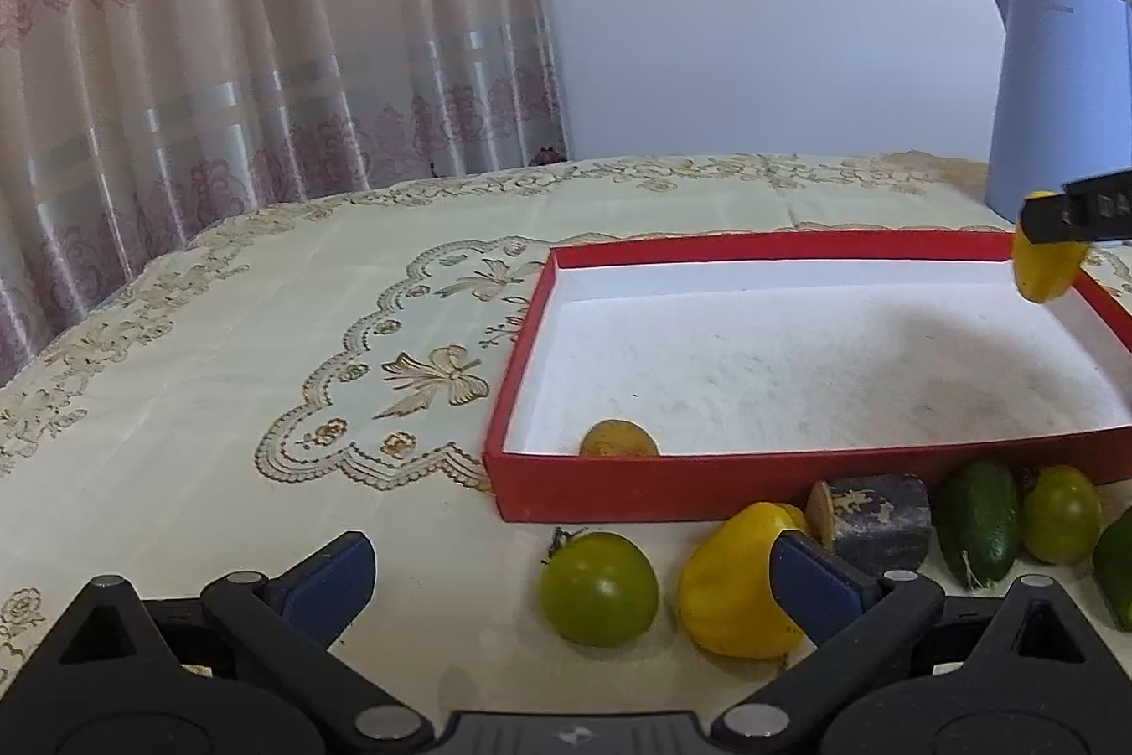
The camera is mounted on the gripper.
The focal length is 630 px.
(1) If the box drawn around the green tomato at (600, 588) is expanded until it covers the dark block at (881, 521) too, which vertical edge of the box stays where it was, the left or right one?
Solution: left
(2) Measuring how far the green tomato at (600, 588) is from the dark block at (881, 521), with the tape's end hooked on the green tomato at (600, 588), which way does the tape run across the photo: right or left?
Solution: right
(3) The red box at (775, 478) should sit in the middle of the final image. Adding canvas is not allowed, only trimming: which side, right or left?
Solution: left
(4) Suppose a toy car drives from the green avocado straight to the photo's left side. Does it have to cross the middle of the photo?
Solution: yes
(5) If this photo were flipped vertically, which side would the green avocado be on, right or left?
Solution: right
